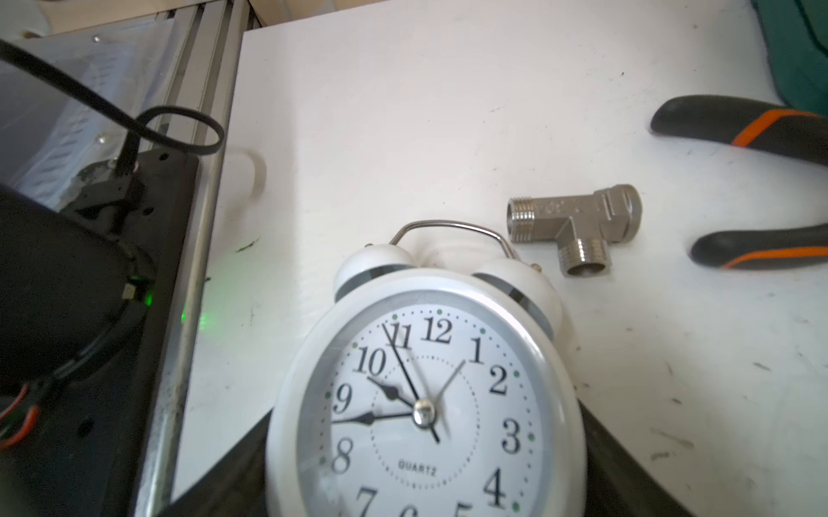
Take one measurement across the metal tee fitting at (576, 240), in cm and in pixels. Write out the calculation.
Real size: about 3.4 cm
Edge pixels: (571, 196), (581, 275)
Size in the image = sqrt((581 - 571)^2 + (275 - 196)^2) = 80 px
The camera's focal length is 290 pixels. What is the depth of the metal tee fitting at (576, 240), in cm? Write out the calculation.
Distance = focal length * real size / size in the image = 290 * 3.4 / 80 = 12.3 cm
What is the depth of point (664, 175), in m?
0.154
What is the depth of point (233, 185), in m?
0.180
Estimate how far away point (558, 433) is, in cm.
6.3
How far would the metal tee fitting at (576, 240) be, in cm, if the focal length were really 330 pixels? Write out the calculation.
Distance = focal length * real size / size in the image = 330 * 3.4 / 80 = 14.0 cm
